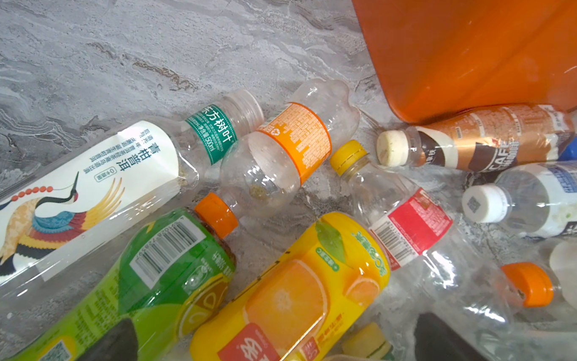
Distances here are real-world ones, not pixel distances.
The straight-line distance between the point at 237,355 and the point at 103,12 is 35.1 centimetres.
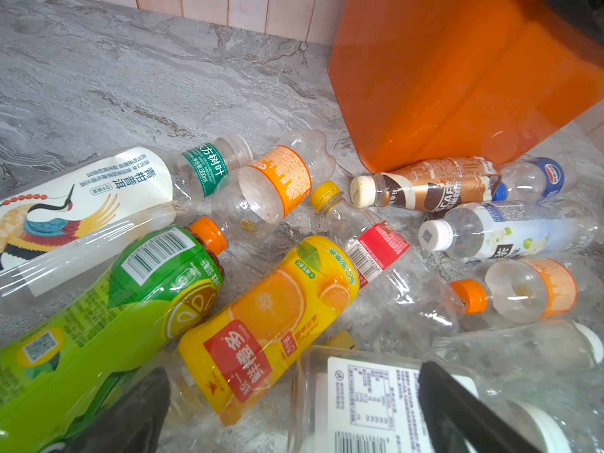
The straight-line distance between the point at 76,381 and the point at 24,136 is 24.6 centimetres.
